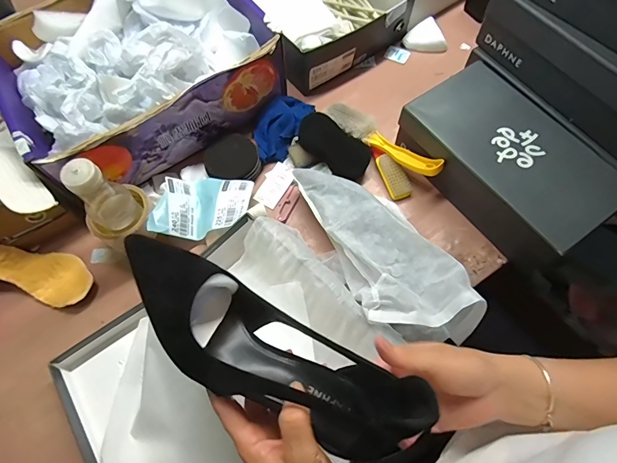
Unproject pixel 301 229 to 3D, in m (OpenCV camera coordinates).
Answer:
(-0.011, -0.004, 0.600)

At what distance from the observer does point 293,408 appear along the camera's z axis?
272 millimetres

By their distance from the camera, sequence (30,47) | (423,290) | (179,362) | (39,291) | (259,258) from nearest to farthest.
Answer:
(179,362) → (423,290) → (259,258) → (39,291) → (30,47)

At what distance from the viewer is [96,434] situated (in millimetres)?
480

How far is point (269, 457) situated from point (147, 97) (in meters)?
0.52

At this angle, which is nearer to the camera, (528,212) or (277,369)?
(277,369)

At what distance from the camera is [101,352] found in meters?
0.54

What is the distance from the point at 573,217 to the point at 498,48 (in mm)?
288

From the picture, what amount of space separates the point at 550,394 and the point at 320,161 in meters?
0.44

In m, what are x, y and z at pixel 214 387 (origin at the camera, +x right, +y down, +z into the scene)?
(-0.073, 0.122, 0.291)

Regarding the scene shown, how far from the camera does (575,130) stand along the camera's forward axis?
1.769ft

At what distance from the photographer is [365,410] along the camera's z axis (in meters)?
0.31

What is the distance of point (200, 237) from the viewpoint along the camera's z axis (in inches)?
22.86

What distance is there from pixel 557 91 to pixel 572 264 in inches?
19.90

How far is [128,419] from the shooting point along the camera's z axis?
0.49 m

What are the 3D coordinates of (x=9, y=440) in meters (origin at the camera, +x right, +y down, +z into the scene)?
(-0.393, 0.274, 0.485)

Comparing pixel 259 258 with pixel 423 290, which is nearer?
pixel 423 290

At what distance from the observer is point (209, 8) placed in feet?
2.09

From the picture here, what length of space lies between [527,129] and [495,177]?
3.96 inches

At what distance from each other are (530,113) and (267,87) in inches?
16.14

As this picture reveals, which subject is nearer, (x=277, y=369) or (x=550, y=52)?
(x=277, y=369)

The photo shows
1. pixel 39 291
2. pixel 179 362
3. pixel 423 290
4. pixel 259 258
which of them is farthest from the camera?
pixel 39 291

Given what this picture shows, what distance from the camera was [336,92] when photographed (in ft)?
2.33
